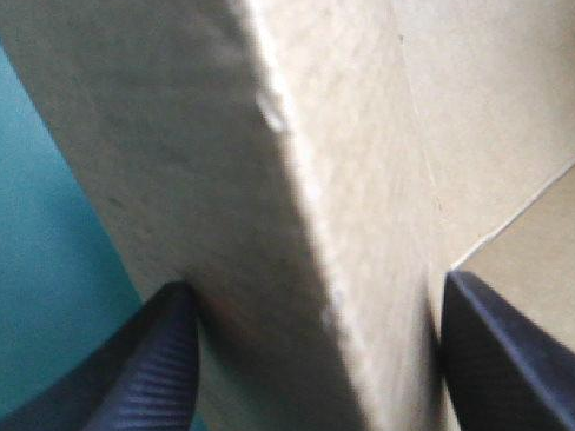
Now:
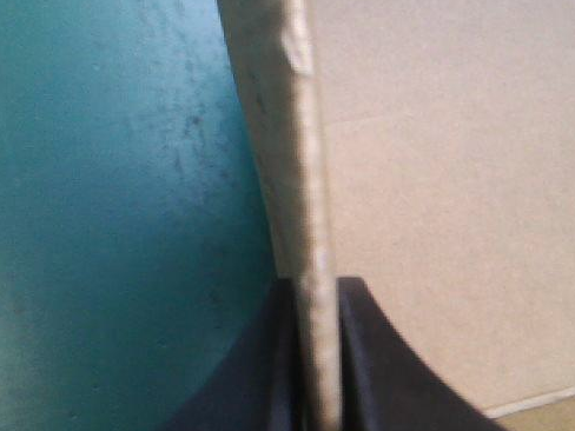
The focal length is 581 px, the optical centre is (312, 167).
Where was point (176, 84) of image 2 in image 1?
hidden
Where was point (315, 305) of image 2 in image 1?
moved
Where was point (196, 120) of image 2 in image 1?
hidden
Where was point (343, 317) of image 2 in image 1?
on the gripper
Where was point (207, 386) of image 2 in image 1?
on the gripper
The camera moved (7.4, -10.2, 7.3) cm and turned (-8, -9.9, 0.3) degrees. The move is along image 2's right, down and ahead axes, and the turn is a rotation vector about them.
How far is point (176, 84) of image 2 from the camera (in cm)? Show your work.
Match in image 1: hidden, so can't triangulate
Estimated depth ≈ 24.3 cm
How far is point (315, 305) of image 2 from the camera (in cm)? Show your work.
Match in image 1: it moved, so can't triangulate
Estimated depth ≈ 8.7 cm
